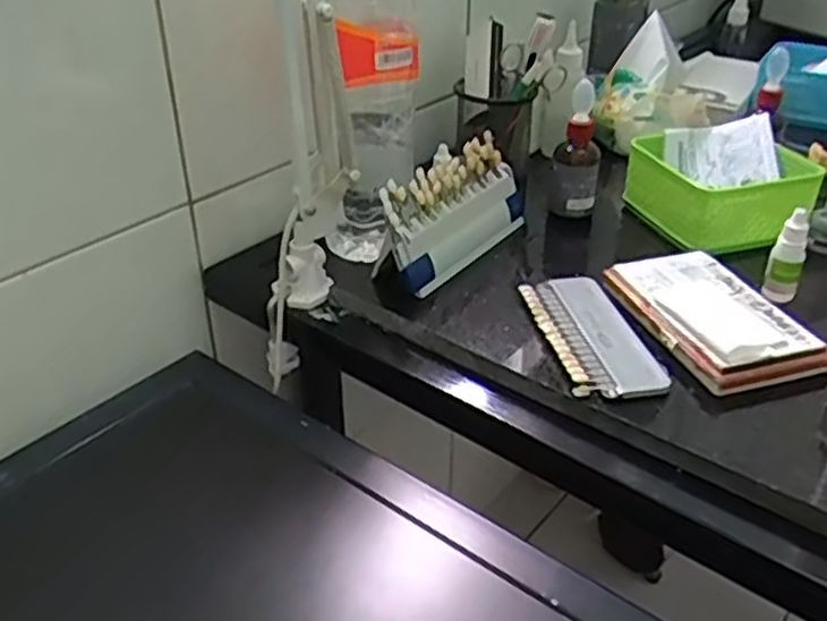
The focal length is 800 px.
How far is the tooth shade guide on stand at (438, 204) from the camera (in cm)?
67.8
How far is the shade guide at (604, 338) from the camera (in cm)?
58.9
